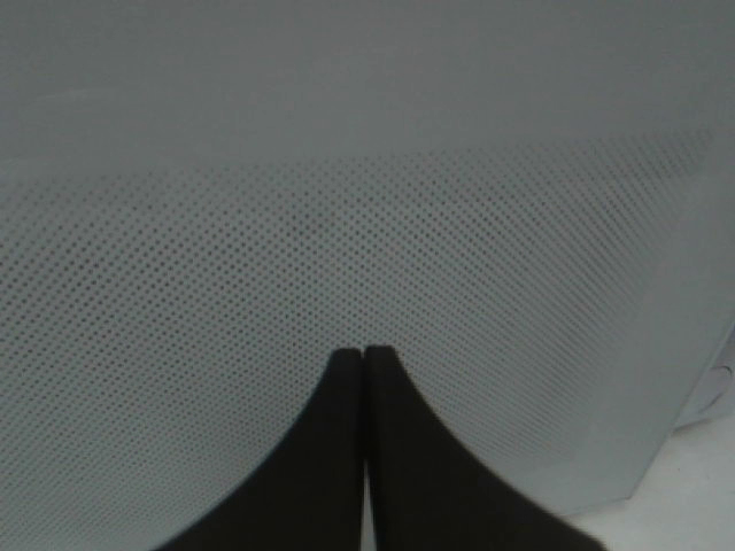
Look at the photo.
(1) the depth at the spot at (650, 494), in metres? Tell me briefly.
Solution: Measured from the camera, the spot at (650, 494) is 0.290 metres away.
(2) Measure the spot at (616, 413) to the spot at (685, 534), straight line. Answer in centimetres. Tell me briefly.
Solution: The straight-line distance between the spot at (616, 413) and the spot at (685, 534) is 8.9 centimetres.
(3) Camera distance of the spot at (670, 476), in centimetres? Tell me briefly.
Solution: The spot at (670, 476) has a depth from the camera of 29.9 centimetres.
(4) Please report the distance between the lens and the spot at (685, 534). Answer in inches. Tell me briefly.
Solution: The spot at (685, 534) sits 10.7 inches from the camera.
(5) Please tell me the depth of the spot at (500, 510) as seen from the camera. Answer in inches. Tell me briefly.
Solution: Measured from the camera, the spot at (500, 510) is 2.5 inches away.
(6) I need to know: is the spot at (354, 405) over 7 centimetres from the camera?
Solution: Yep
